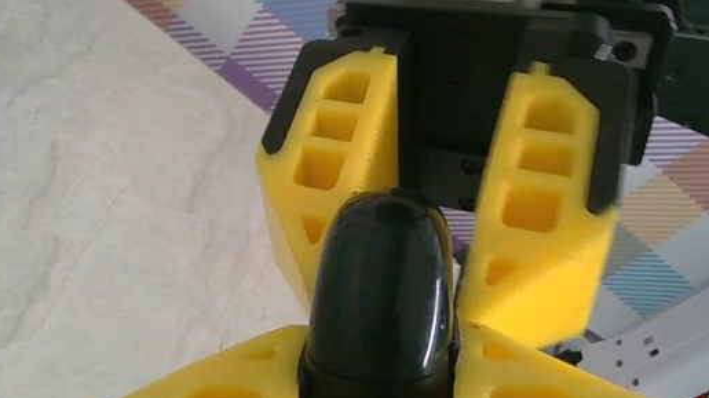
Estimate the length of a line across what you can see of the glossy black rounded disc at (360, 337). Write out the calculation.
Real span ≈ 1.9 cm
Opposite edges: (307, 337), (452, 337)
Span in the image = 452 − 307 = 145 px
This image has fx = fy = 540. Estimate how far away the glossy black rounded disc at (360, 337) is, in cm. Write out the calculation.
Distance = focal length × real span ÷ span in the image = 540 × 1.9 ÷ 145 = 7.1 cm
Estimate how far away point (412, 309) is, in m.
0.068
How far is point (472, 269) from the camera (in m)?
0.098
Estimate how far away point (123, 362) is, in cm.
37.5
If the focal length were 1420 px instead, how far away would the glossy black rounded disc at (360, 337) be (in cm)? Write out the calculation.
Distance = focal length × real span ÷ span in the image = 1420 × 1.9 ÷ 145 = 18.6 cm
